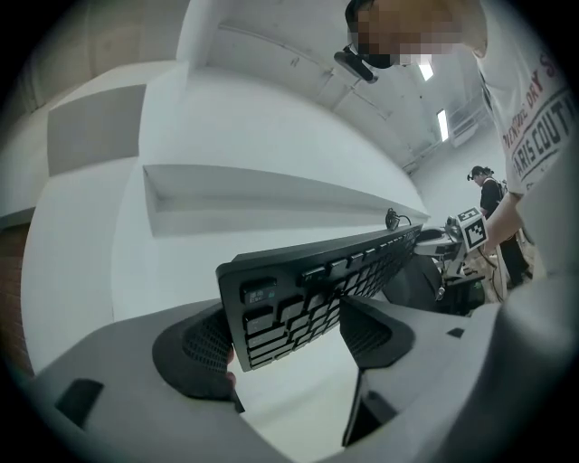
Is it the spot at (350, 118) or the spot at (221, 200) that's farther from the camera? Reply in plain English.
The spot at (350, 118) is farther.
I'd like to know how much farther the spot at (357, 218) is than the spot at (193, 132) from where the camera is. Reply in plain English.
The spot at (357, 218) is 0.554 m farther back.
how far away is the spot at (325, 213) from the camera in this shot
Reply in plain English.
I'd estimate 0.748 m.
